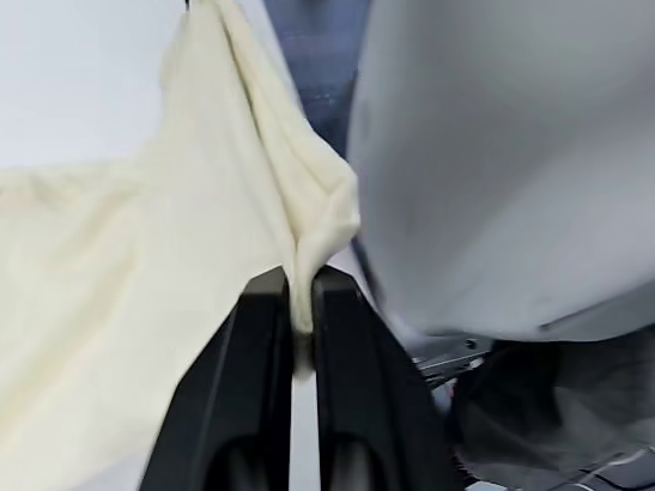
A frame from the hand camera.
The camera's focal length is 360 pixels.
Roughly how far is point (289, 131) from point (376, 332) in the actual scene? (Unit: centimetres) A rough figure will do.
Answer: 7
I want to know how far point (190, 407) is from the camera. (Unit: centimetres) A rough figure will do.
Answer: 6
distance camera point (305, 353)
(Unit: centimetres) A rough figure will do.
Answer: 8
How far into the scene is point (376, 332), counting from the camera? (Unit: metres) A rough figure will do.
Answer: 0.07
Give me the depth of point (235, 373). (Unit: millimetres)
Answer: 60
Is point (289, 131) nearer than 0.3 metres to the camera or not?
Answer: yes
